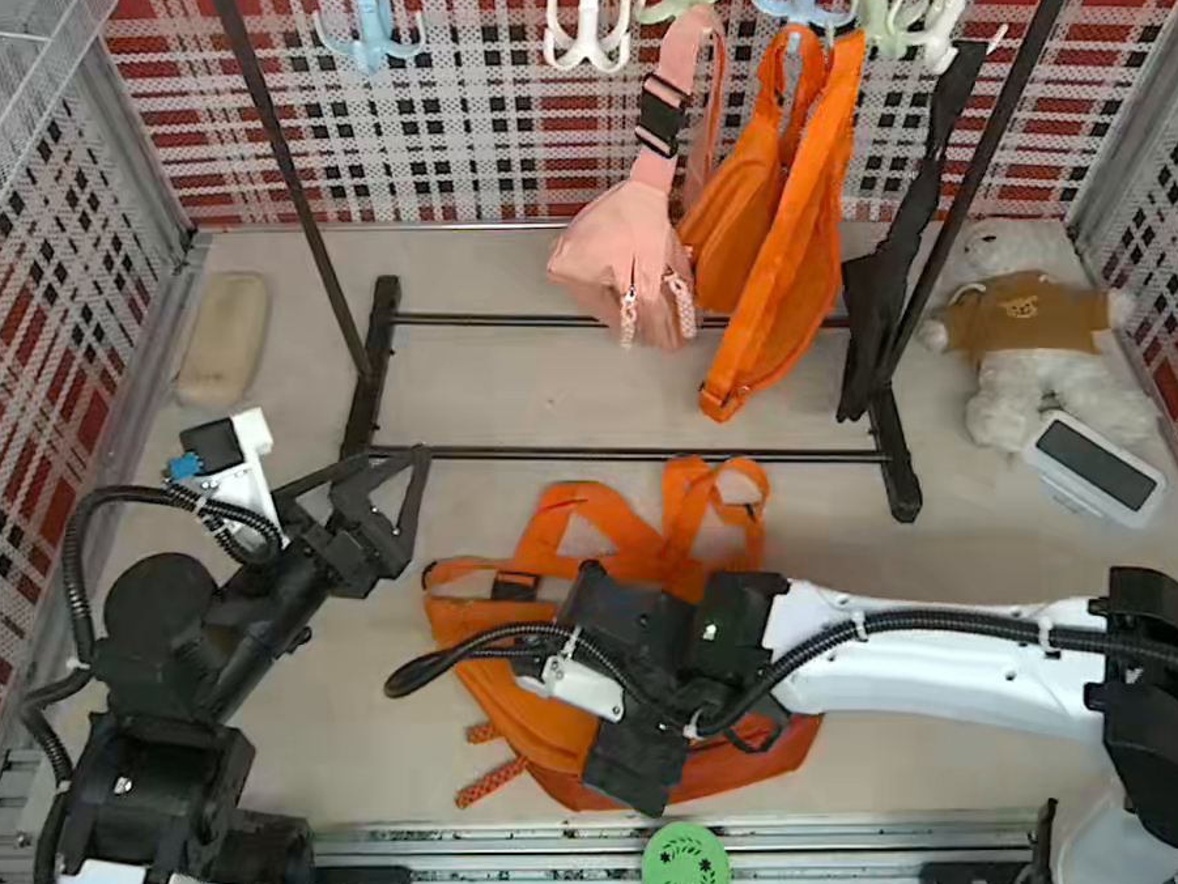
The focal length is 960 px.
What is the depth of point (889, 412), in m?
1.039
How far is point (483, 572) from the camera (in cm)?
93.4
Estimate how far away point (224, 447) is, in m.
0.606
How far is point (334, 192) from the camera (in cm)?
125.4
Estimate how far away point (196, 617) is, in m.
0.509
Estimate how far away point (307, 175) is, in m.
1.222
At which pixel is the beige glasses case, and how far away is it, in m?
(228, 331), 1.089 m
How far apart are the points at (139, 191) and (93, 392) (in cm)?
25.5
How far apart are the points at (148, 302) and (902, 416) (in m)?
0.931
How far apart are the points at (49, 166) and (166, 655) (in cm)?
69.7
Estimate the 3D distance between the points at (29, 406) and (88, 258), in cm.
19.5
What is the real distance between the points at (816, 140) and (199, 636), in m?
0.563
